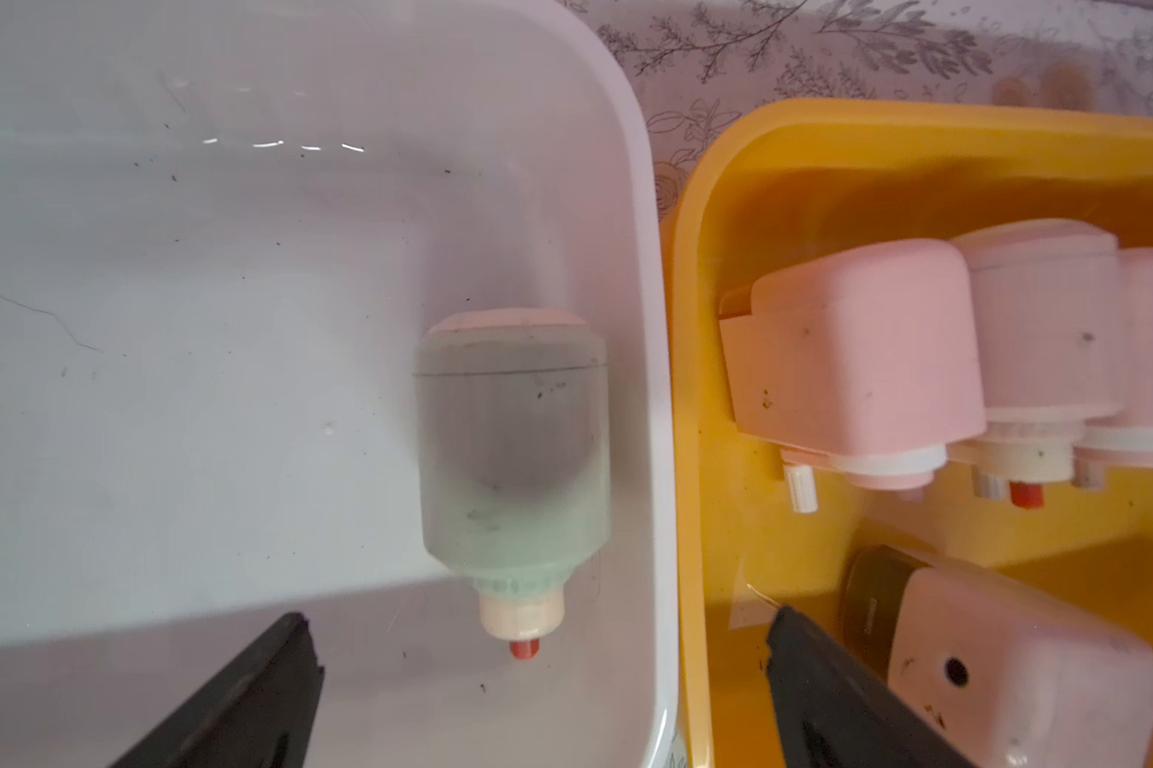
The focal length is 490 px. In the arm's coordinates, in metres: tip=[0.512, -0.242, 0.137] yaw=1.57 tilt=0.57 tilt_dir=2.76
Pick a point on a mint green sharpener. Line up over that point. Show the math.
Mint green sharpener: pixel (514, 458)
Spot straight below the gripper: (525, 575)
Offset right in the image ≈ -0.003 m
Offset up in the image ≈ 0.027 m
Image right, in the arm's axes = (cos(yaw), sin(yaw)) = (cos(1.57), sin(1.57)) = (0.001, 1.000)
Image up, in the arm's axes = (-sin(yaw), cos(yaw)) = (-1.000, 0.001)
Move = offset right × image right + offset up × image up = -0.003 × (0.001, 1.000) + 0.027 × (-1.000, 0.001) = (-0.027, -0.003) m
Target = tip + move = (0.512, -0.242) + (-0.027, -0.003) = (0.485, -0.245) m
Distance to move = √((-0.027)² + (-0.003)²) = 0.027 m
Lined up before the move (within 0.02 m)? 0.027 ≥ 0.02, so no
